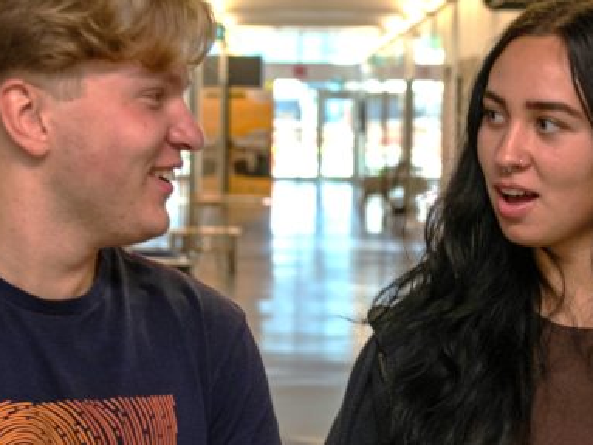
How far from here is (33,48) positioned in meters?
1.57

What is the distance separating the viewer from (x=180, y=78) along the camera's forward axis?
5.41 feet

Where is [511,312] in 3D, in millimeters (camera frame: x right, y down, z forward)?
(251, 105, 2049)

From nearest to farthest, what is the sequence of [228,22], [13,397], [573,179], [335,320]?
[13,397] < [573,179] < [335,320] < [228,22]

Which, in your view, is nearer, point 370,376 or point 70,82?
point 70,82

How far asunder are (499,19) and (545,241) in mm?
17499

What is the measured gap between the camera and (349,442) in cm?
202

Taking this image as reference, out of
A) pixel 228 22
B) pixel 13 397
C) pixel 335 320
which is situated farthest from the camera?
pixel 228 22

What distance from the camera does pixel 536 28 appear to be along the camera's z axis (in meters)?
2.05

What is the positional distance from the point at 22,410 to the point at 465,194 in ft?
2.56

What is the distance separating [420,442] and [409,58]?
3145 cm

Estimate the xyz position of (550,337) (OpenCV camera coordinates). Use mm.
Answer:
(295, 133, 2037)

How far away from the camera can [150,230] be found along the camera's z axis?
1650 millimetres

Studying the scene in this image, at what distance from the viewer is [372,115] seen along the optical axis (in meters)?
38.4

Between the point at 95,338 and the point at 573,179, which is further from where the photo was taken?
the point at 573,179

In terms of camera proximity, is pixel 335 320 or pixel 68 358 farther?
pixel 335 320

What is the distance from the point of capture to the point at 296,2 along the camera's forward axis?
30.6m

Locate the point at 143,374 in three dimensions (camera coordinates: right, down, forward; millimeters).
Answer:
(-143, 142, 1632)

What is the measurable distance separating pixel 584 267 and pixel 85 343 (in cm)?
71

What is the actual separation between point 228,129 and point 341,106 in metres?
13.6

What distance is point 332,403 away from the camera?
9.85 m

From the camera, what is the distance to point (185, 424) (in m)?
1.65

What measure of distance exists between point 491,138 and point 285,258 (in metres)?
17.5
